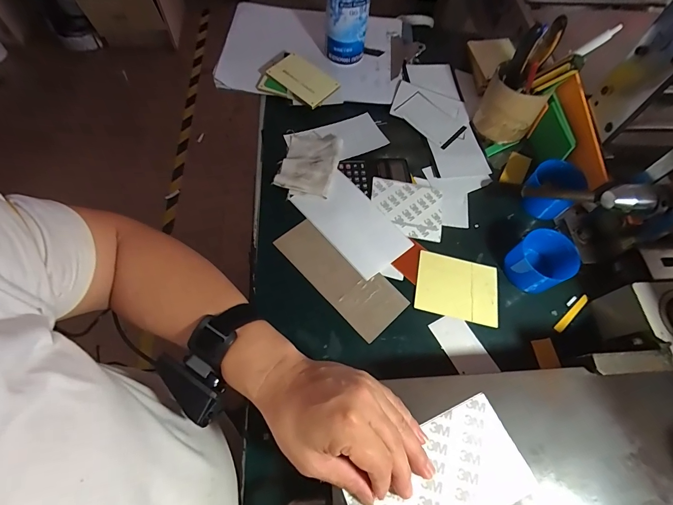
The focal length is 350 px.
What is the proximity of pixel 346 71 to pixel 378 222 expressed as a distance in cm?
29.1

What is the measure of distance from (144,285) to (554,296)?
0.461m

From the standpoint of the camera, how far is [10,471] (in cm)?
16.4

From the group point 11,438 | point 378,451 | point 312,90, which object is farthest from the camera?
point 312,90

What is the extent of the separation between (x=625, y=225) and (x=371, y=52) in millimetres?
443

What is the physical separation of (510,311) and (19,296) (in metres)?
0.459

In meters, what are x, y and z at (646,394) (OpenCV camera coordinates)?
(0.283, 0.130, 0.316)

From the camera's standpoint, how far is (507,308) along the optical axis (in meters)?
0.418

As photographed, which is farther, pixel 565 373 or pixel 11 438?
pixel 565 373

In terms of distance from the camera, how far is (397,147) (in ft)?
1.661

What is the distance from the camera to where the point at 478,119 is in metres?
0.526

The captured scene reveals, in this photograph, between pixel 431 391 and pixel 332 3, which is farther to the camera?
pixel 332 3

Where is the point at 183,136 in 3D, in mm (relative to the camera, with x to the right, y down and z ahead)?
(-792, -601, 1790)

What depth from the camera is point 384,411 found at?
0.275 m

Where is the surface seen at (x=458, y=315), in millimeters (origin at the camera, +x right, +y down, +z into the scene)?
(144, 75, 410)

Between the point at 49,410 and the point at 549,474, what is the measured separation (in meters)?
0.365

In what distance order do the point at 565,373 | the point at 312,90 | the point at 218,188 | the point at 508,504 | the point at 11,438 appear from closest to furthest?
1. the point at 11,438
2. the point at 508,504
3. the point at 565,373
4. the point at 312,90
5. the point at 218,188

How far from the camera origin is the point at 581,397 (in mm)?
312

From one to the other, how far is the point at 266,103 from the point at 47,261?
382 mm

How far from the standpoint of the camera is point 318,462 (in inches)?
10.25

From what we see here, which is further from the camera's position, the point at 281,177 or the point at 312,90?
the point at 312,90

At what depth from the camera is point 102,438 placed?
217mm

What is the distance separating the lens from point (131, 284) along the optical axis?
12.34 inches
